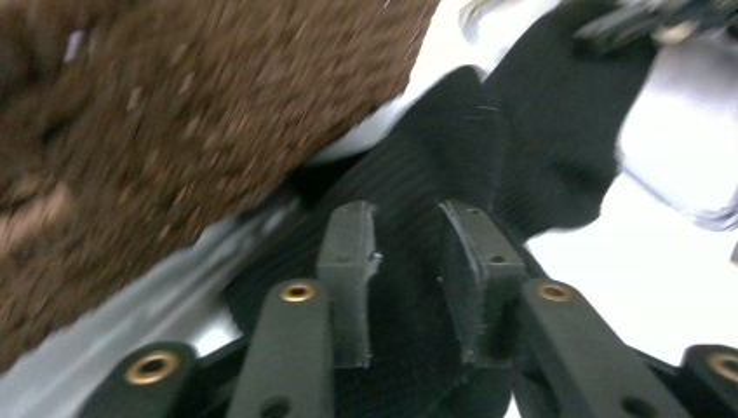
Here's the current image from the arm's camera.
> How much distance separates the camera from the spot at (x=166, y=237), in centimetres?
13.2 cm, roughly.
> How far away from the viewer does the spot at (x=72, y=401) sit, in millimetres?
Its depth is about 124 mm.
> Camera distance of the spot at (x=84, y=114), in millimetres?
About 72 mm from the camera.
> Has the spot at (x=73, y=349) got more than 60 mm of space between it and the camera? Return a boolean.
True
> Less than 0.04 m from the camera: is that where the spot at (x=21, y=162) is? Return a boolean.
False
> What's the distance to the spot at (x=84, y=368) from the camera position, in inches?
About 5.0 in.
